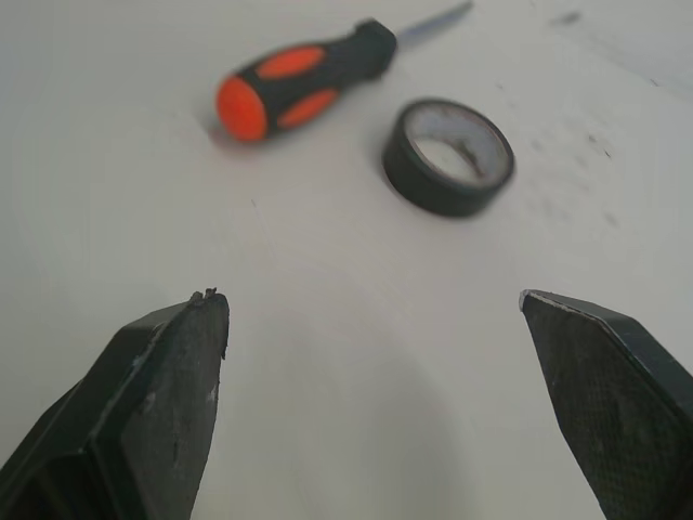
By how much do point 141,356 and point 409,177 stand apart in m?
0.116

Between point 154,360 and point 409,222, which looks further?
point 409,222

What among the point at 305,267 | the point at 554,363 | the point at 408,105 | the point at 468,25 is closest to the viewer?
the point at 554,363

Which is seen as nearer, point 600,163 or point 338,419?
point 338,419

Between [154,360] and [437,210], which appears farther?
[437,210]

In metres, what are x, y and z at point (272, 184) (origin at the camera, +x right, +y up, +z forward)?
(-0.025, 0.026, 0.145)

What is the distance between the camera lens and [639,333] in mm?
67

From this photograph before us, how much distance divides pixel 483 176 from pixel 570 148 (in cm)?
6.6

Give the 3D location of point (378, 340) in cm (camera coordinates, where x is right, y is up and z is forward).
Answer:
(0.9, -2.3, 12.3)

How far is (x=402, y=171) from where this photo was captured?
15.6 centimetres

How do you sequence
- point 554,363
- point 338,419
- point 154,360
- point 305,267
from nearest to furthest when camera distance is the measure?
point 154,360 < point 554,363 < point 338,419 < point 305,267

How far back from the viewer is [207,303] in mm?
86

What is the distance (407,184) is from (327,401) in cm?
8.4

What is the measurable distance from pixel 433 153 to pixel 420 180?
0.076 ft

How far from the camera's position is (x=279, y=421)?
0.328 ft

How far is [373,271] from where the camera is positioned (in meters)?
0.138

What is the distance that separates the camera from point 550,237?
166 millimetres

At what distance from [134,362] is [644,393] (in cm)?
7.4

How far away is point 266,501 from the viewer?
8.9cm

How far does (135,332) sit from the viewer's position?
6.8 centimetres

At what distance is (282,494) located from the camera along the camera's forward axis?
92mm

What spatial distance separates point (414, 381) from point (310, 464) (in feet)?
0.120

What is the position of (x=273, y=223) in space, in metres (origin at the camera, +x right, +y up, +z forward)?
(-0.024, 0.012, 0.138)
